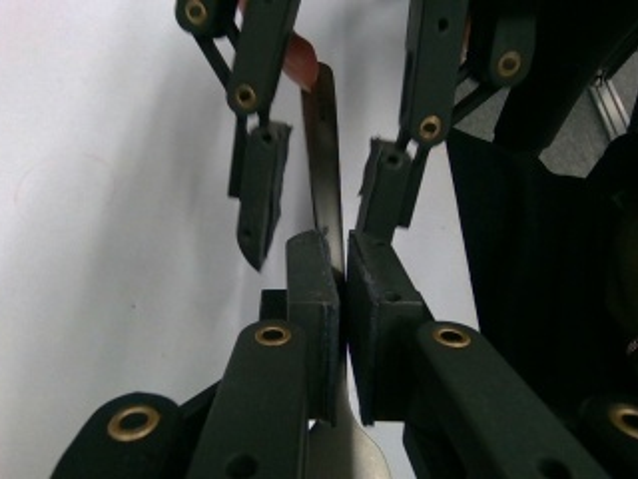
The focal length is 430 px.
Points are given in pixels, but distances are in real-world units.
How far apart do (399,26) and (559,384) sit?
0.690 ft

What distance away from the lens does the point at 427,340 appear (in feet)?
0.232

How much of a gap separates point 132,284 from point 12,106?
10.9 centimetres

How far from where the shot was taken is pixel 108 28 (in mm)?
222

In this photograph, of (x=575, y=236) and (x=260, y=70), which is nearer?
(x=260, y=70)

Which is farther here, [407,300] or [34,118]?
[34,118]

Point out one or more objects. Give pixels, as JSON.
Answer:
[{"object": "slim metal utensil handle", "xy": [327, 168]}]

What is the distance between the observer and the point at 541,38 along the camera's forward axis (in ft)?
1.125

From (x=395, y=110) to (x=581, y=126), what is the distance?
901mm

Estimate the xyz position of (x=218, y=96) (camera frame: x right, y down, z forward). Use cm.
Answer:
(-5.0, -7.0, 21.0)

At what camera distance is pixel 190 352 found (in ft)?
0.498

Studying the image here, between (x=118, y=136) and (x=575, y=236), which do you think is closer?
(x=118, y=136)

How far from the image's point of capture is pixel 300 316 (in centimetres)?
8.2

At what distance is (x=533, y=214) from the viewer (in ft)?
0.881

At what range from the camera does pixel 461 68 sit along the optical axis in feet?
0.376

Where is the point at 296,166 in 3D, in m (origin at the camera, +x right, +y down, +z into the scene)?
(-0.011, -0.033, 0.196)

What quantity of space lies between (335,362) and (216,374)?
3.14 inches

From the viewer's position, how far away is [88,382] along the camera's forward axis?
142mm
